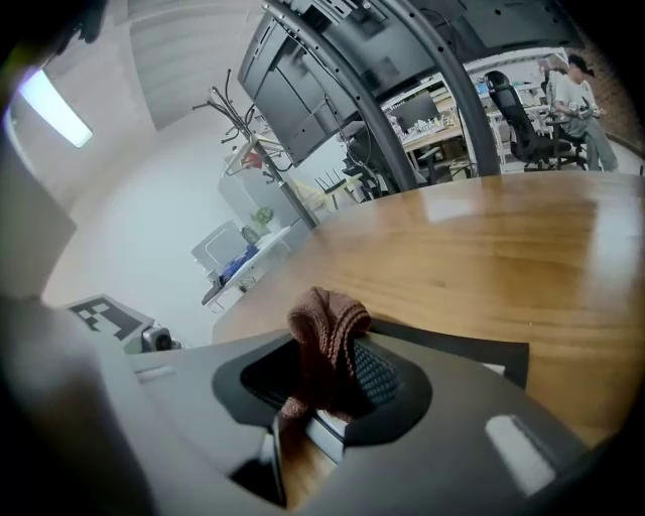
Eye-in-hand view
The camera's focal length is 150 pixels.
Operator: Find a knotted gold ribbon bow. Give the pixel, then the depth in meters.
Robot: No knotted gold ribbon bow in view, so I can't say.
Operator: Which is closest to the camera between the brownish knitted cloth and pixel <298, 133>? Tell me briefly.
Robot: the brownish knitted cloth
